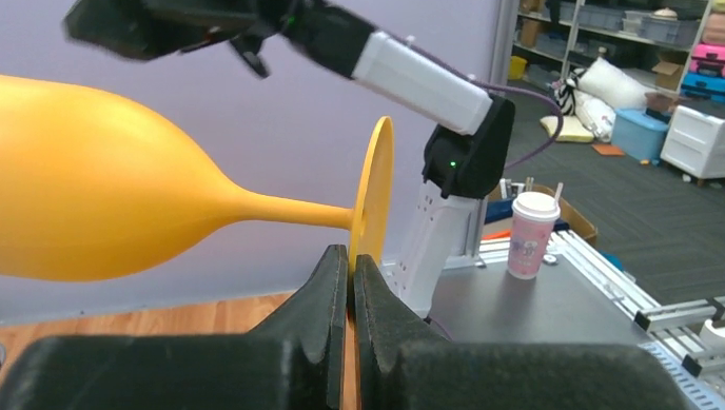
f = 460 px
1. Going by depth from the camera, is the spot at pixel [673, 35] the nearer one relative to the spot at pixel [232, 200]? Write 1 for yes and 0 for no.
0
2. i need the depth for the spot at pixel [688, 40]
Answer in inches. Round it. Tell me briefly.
It's roughly 146 in from the lens.
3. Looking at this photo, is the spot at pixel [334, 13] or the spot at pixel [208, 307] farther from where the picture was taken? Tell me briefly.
That's the spot at pixel [208, 307].
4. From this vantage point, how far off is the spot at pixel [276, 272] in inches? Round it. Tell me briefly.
Estimated at 38 in.
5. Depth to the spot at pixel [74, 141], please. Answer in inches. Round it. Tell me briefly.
Approximately 6 in.
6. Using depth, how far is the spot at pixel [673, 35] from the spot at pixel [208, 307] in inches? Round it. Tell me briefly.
I get 172 in.
